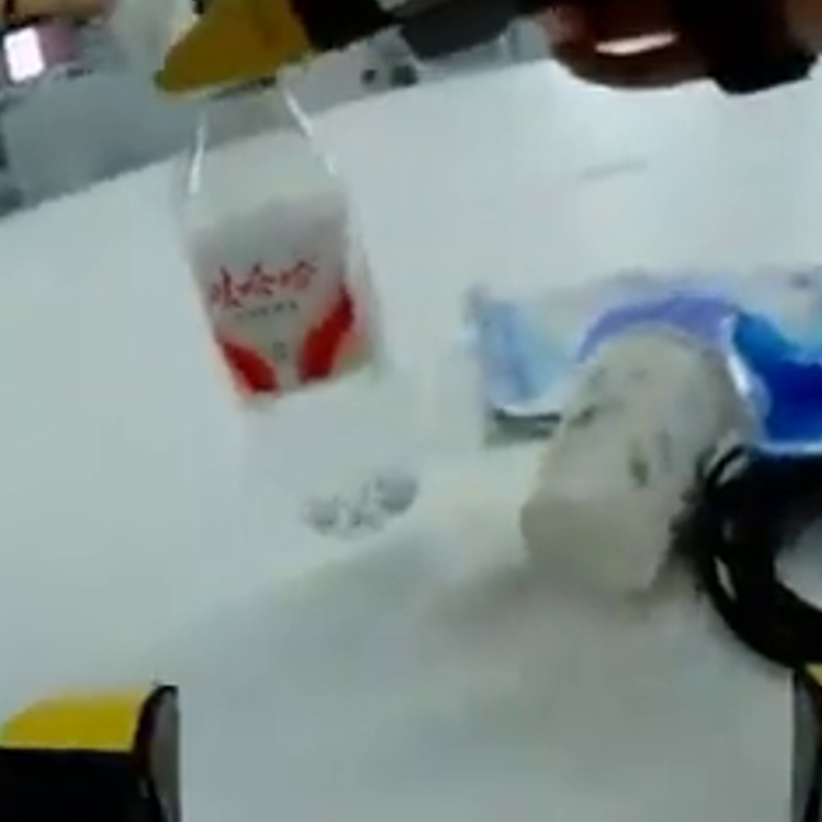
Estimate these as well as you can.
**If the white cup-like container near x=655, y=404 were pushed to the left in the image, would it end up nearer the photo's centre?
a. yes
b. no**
a

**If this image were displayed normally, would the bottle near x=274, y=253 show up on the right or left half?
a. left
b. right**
a

